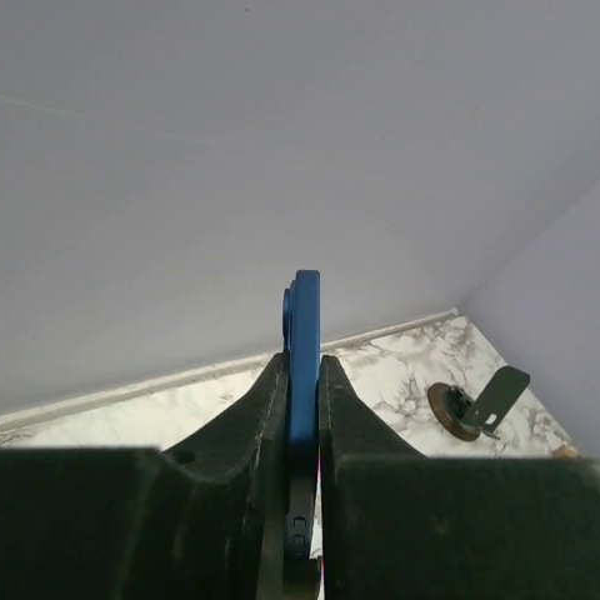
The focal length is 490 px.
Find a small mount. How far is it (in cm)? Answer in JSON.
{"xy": [468, 418], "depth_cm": 63.6}
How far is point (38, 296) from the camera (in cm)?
28.1
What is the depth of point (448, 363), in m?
0.79
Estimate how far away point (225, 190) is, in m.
0.31
